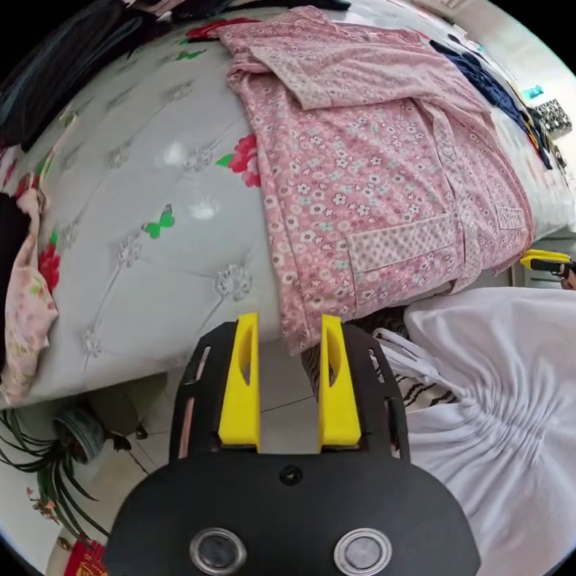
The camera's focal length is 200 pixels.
Q: Which is farther away in this picture, the spot at pixel [187, 160] or the spot at pixel [343, 344]?
A: the spot at pixel [187, 160]
Q: From where the camera stands, is the spot at pixel [240, 335] or the spot at pixel [283, 152] closer?
A: the spot at pixel [240, 335]
Q: Say which is more distant from the camera: the spot at pixel [459, 248] or the spot at pixel [232, 347].
A: the spot at pixel [459, 248]
Q: Estimate the camera's range to the spot at pixel [416, 223]. In centimeters, please. Round it.
A: 21 cm
Q: How far are the spot at pixel [232, 347] and the spot at pixel [283, 152] from each other? In centimeters, please. Round it.
A: 21 cm
Q: The spot at pixel [416, 223] to the spot at pixel [240, 335], how far? In centimeters, please. Round it.
A: 23 cm
Q: How far is the spot at pixel [343, 344] to the spot at pixel [187, 160]? In centimeters, please. Round it.
A: 26 cm
